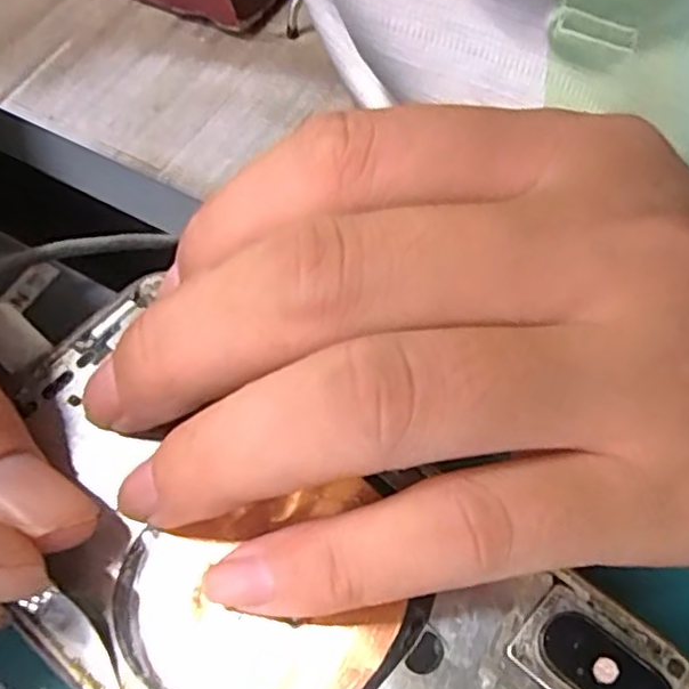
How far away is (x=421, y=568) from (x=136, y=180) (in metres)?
0.252

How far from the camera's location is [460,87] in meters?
0.275

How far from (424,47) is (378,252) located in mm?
192

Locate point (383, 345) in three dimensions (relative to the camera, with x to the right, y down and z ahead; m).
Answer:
(0.006, 0.001, 0.098)

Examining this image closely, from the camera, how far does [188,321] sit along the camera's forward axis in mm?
116

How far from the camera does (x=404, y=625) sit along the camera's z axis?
111mm

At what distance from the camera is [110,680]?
11.6cm

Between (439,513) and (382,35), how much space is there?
21.8 cm

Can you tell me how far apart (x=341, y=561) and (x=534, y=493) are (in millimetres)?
32

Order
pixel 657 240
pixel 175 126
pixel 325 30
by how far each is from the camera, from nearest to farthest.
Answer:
pixel 657 240, pixel 325 30, pixel 175 126

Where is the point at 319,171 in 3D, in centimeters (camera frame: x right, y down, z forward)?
(-0.2, -2.6, 11.8)

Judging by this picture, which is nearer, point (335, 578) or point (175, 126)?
point (335, 578)

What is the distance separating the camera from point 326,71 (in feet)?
4.280

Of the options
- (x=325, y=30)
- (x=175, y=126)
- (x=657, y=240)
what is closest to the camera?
(x=657, y=240)

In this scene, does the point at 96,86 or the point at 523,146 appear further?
the point at 96,86

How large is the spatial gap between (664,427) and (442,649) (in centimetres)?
5.2

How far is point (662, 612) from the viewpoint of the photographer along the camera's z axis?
0.105m

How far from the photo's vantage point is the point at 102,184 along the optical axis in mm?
304

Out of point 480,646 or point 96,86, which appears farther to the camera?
point 96,86

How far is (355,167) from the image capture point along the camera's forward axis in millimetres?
117

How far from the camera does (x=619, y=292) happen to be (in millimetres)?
103

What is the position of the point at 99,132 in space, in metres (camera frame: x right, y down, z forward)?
(-0.390, -0.338, 1.328)
